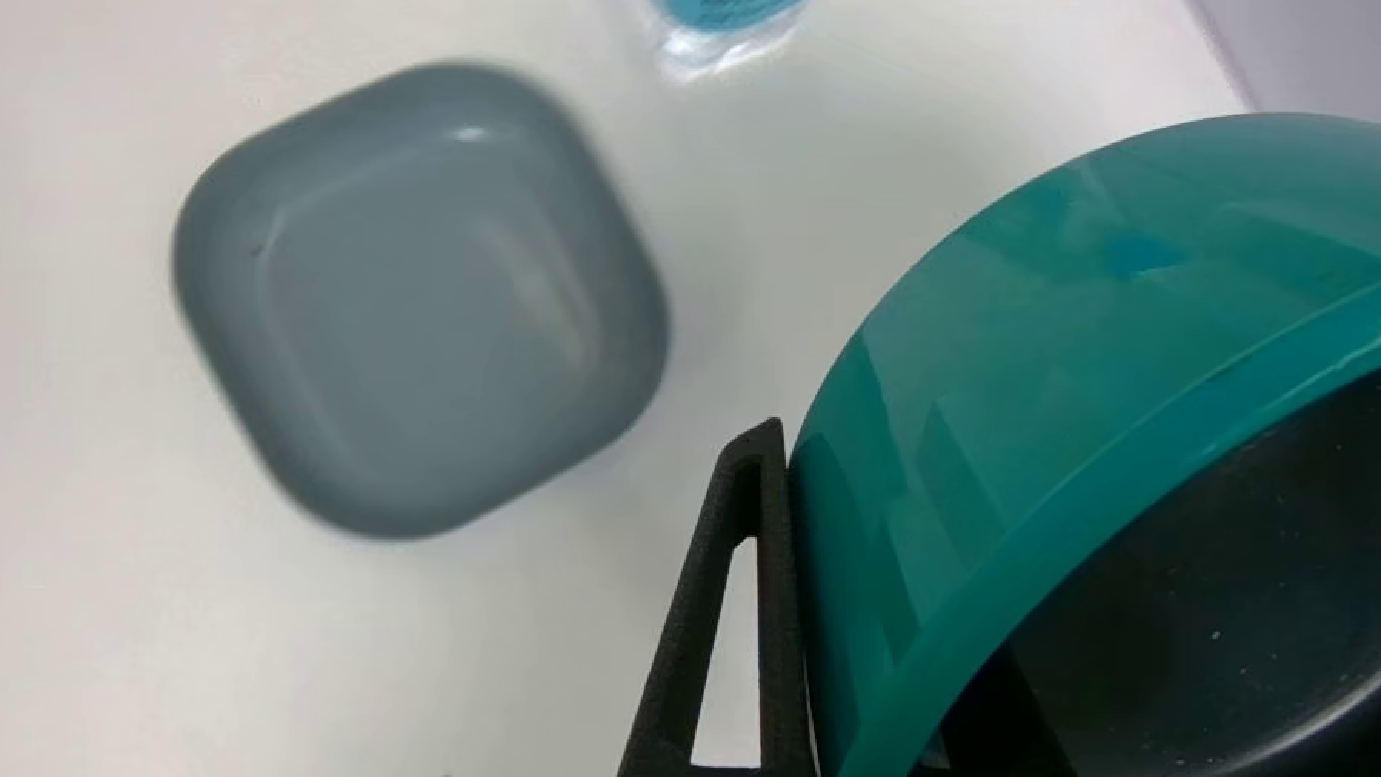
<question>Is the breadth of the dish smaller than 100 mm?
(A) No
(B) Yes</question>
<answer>A</answer>
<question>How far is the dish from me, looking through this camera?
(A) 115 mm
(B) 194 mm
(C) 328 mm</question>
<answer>C</answer>
